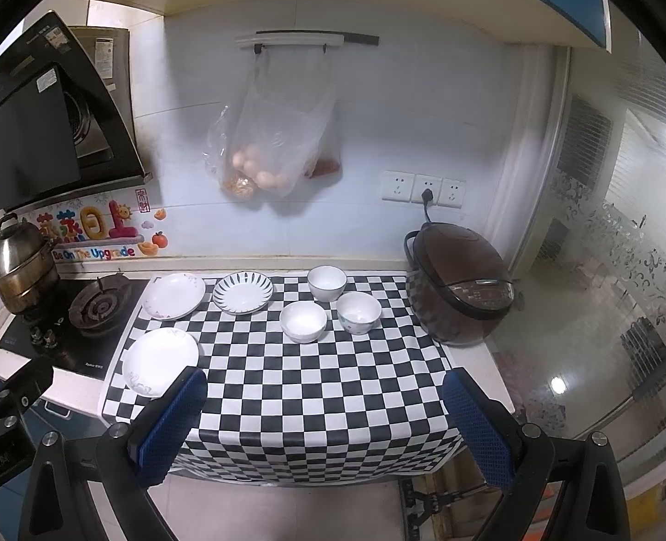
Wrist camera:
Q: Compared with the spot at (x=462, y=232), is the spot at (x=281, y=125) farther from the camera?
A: No.
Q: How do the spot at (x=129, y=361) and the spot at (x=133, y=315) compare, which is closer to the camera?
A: Should be the spot at (x=129, y=361).
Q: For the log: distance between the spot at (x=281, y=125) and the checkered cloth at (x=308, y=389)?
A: approx 62.0 cm
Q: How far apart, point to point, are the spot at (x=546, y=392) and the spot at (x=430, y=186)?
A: Around 73.2 cm, point to point.
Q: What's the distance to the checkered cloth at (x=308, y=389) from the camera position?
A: I'd estimate 60.2 cm.
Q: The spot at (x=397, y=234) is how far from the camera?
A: The camera is 91.7 cm from the spot at (x=397, y=234).
